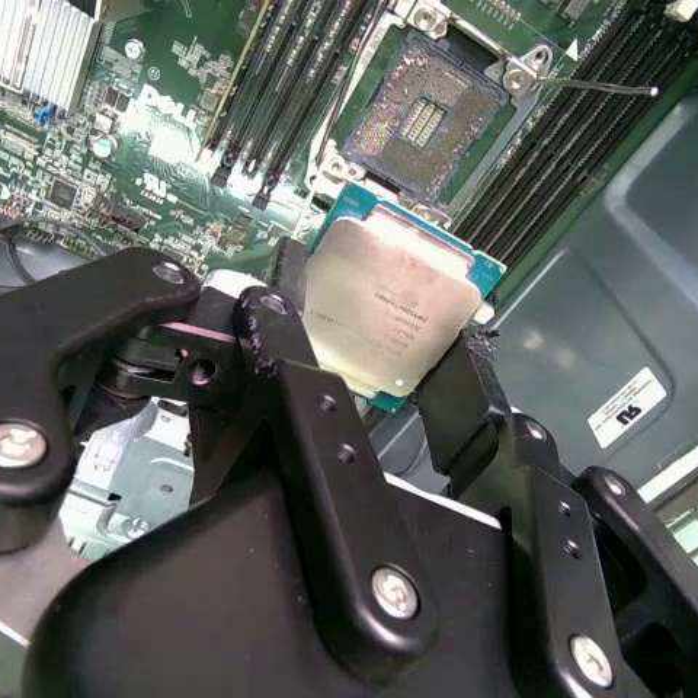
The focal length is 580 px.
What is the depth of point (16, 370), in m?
0.07
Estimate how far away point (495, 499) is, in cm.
10.4
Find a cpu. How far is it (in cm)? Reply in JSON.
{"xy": [396, 311], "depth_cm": 14.2}
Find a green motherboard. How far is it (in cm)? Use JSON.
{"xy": [150, 146], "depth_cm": 26.2}
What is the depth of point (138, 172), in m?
0.27
